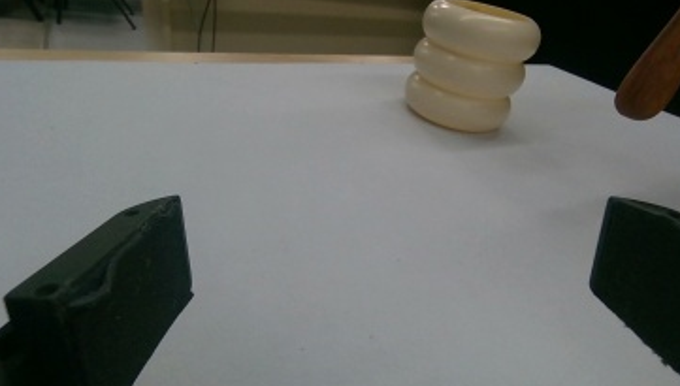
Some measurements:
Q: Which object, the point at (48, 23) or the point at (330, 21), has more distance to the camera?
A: the point at (48, 23)
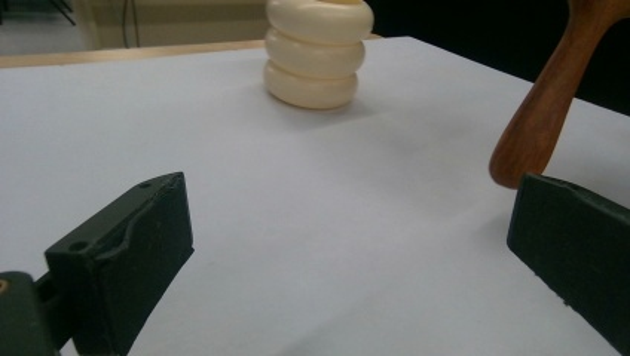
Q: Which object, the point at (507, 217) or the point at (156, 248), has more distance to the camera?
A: the point at (507, 217)
